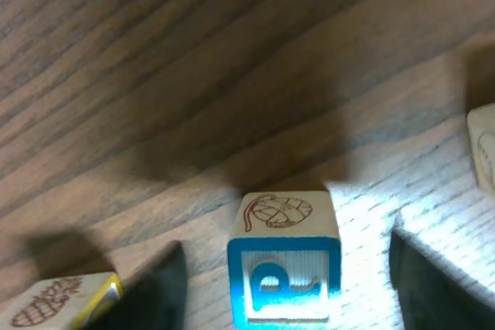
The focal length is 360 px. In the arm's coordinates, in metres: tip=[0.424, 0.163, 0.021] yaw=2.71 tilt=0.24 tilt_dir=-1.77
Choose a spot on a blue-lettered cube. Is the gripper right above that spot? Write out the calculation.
Blue-lettered cube: pixel (282, 249)
Spot straight below the gripper: (280, 268)
Offset right in the picture ≈ 0.001 m
Offset up in the picture ≈ 0.007 m
Picture right, in the arm's axes = (cos(yaw), sin(yaw)) = (cos(2.71), sin(2.71)) = (-0.908, 0.418)
Picture up, in the arm's axes = (-sin(yaw), cos(yaw)) = (-0.418, -0.908)
Move = offset right · picture right + offset up · picture up = 0.001 · (-0.908, 0.418) + 0.007 · (-0.418, -0.908) = (-0.004, -0.006) m
Target = tip + move = (0.424, 0.163) + (-0.004, -0.006) = (0.420, 0.157) m
Length of the move = √((-0.004)² + (-0.006)²) = 0.007 m
Lined up (within 0.02 m)? 0.007 < 0.02, so yes
